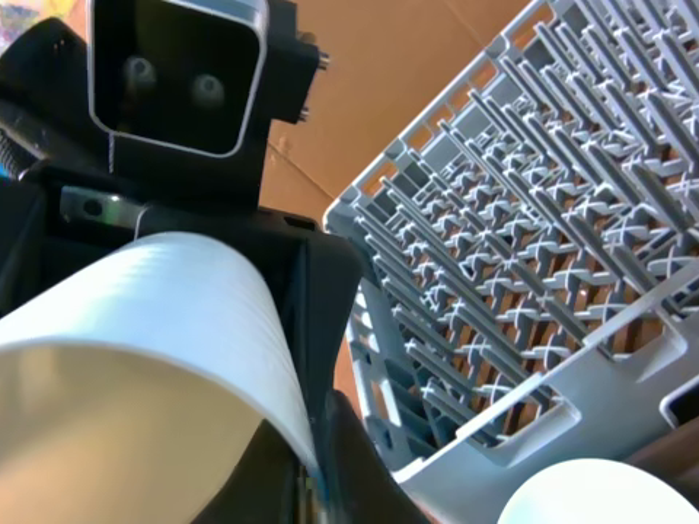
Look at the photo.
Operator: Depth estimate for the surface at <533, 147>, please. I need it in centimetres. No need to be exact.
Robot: 57 centimetres
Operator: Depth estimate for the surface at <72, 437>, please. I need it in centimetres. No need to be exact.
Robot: 11 centimetres
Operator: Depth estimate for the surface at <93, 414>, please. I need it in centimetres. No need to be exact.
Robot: 11 centimetres
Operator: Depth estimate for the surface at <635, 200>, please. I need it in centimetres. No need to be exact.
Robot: 43 centimetres
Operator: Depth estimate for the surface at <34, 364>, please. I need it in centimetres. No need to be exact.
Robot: 10 centimetres
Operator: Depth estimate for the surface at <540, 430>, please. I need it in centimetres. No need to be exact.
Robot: 31 centimetres
